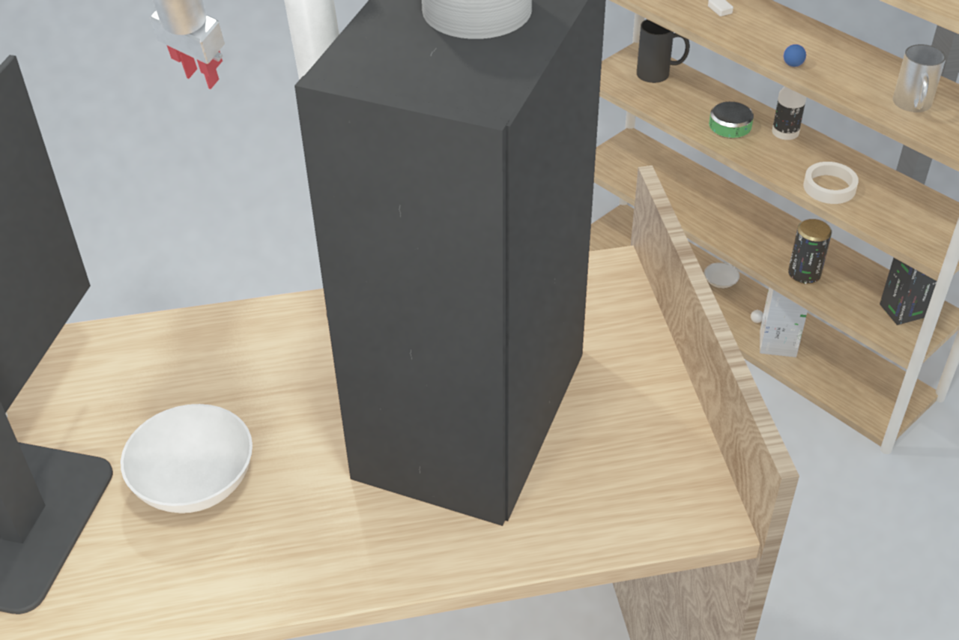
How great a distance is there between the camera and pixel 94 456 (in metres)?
1.49

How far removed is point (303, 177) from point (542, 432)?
70.34 inches

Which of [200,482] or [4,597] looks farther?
[200,482]

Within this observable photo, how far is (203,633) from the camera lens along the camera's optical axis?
132.4 cm

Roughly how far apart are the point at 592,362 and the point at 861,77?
0.92 metres

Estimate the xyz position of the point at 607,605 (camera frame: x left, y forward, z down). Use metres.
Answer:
(-0.233, 2.221, 0.517)

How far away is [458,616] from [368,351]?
104.8 cm

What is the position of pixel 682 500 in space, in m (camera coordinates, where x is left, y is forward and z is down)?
(-0.238, 1.441, 0.212)

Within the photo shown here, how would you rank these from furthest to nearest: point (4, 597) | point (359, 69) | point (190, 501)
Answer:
point (190, 501), point (4, 597), point (359, 69)

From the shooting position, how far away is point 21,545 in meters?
1.40

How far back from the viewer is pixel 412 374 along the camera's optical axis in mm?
1290

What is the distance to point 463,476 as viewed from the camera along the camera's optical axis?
138.0cm

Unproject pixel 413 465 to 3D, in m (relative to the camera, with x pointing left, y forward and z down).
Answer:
(0.075, 1.402, 0.167)

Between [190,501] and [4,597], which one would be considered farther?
[190,501]

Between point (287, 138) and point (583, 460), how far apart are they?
6.488ft

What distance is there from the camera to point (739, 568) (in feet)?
4.87

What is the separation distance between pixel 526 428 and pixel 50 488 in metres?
0.57

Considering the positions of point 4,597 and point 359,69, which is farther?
point 4,597

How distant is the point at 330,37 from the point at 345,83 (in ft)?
0.67

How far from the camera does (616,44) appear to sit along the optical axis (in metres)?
3.54

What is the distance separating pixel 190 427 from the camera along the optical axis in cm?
149.5

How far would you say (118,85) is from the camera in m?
3.43

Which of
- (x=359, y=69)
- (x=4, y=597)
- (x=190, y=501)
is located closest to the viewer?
(x=359, y=69)
